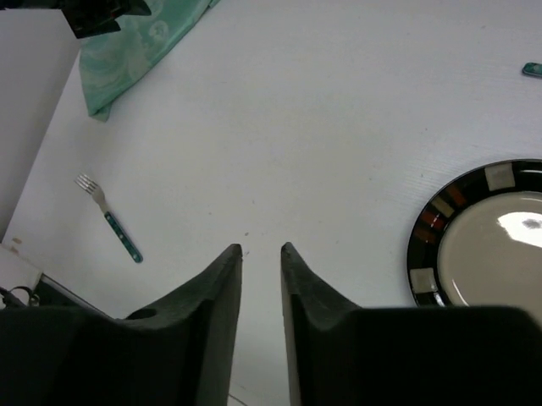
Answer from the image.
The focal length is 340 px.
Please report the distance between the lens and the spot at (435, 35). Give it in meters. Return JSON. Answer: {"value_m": 0.419}
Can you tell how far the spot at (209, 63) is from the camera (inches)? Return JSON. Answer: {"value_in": 21.8}
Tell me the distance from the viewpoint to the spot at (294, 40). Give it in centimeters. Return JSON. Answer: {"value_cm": 49.8}
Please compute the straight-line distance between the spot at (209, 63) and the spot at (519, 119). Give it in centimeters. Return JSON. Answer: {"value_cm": 44.6}
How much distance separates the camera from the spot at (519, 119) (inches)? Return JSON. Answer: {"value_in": 14.6}
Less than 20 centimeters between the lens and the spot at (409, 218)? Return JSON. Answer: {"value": false}
